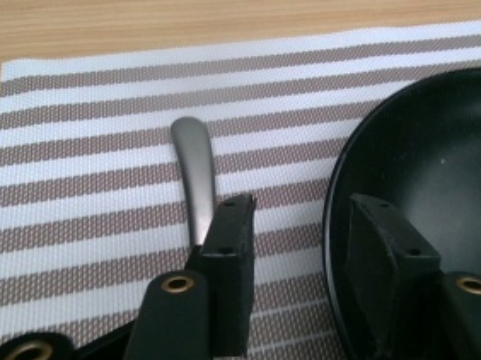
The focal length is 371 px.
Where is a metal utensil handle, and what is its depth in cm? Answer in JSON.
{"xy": [193, 168], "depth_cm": 17.3}
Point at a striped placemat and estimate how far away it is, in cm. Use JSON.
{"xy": [75, 171], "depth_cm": 17.3}
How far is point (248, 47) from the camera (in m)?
0.22
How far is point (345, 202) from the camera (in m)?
0.15
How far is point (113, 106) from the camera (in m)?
0.19
